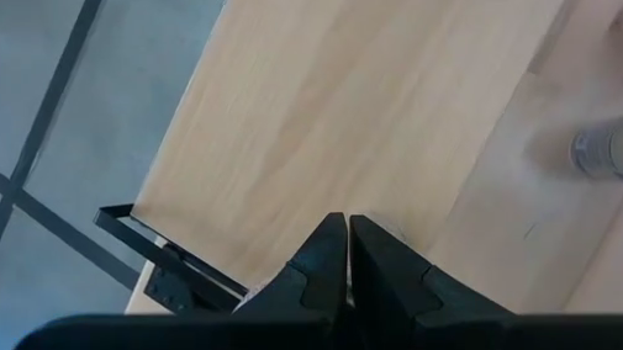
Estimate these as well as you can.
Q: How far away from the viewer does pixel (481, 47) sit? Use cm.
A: 23.5 cm
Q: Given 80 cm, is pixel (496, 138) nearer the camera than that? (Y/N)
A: Y
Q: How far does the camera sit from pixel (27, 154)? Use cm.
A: 151.9 cm
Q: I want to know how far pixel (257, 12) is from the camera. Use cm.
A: 26.6 cm
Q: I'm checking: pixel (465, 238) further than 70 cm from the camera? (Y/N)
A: N
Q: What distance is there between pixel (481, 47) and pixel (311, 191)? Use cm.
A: 13.6 cm
